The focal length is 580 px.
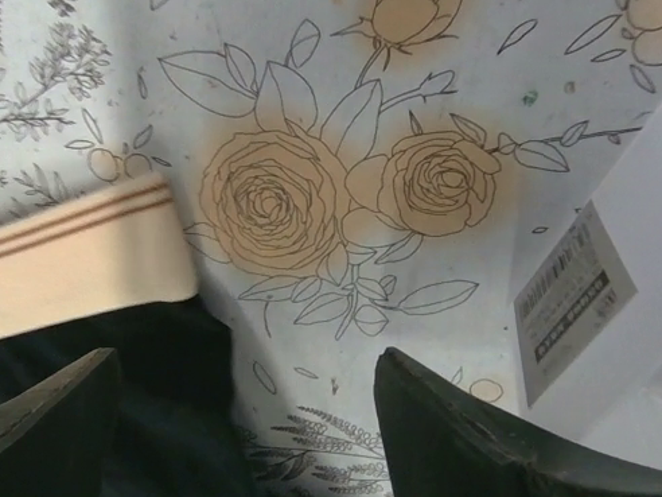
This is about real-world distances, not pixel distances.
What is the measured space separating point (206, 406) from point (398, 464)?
0.079m

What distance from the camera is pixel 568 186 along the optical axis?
0.138 metres

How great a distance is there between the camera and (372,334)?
0.538ft

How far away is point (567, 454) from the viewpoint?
0.082 metres

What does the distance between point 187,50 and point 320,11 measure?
0.033m

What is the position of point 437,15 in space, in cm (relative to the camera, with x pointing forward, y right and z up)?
(12.7, 2.1, 4.8)

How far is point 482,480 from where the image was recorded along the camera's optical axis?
79 millimetres

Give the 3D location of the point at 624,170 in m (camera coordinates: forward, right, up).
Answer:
(0.129, 0.059, 0.016)

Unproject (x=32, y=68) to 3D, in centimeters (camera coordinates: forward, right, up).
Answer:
(14.5, -7.8, 4.8)

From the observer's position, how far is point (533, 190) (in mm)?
140

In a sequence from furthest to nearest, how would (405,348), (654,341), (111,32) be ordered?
(405,348) → (111,32) → (654,341)

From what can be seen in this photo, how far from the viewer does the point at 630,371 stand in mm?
94

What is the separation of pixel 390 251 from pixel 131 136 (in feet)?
0.242

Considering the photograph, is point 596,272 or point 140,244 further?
point 140,244

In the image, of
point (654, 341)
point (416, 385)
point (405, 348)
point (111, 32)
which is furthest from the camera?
point (405, 348)

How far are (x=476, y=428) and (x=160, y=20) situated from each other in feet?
0.366

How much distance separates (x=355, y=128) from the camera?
140 millimetres

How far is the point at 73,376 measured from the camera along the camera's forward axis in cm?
11.1

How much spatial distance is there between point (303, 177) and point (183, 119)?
0.034 metres

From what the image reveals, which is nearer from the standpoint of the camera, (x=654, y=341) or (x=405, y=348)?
(x=654, y=341)

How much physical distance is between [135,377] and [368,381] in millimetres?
73

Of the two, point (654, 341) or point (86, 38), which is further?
point (86, 38)

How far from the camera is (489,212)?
0.144m
